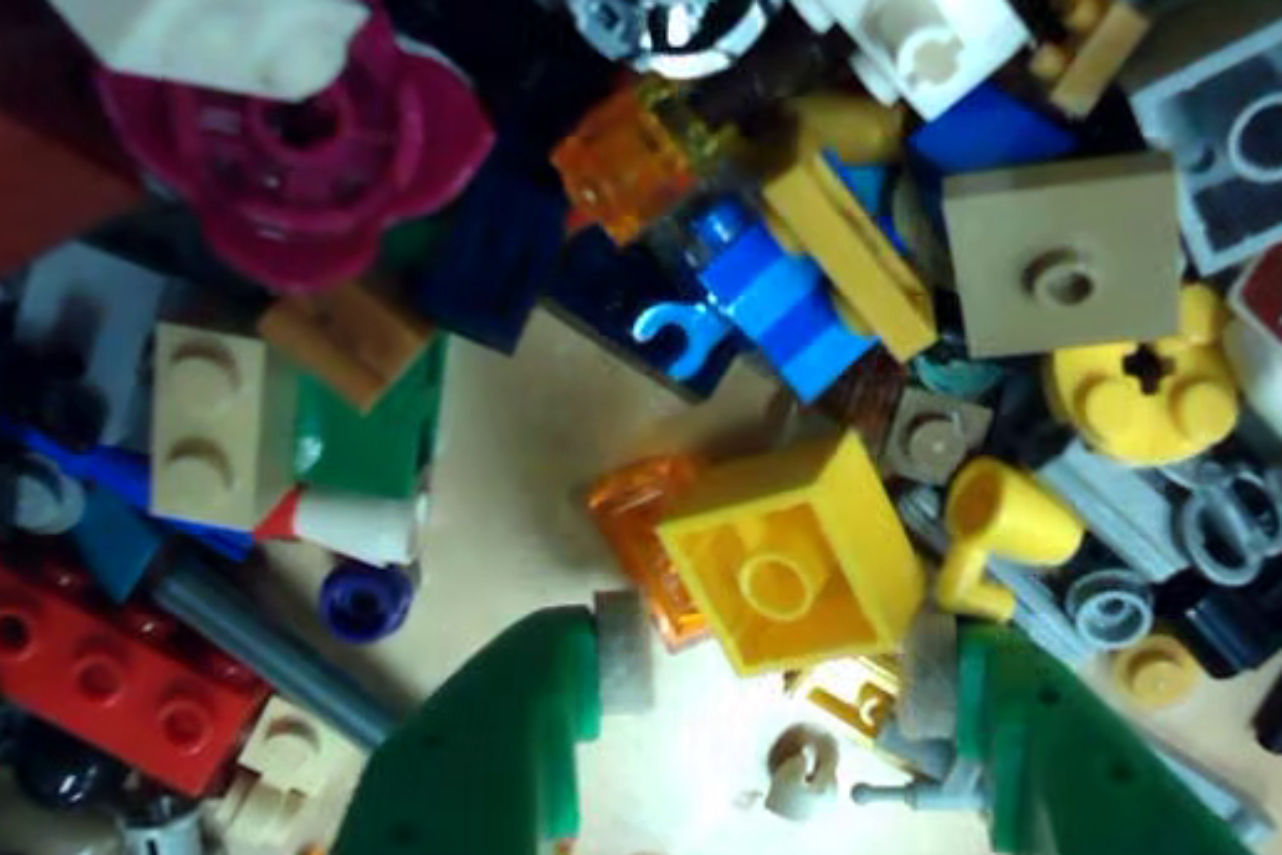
- open gripper how much for the yellow brick, in inches?
= 0.8
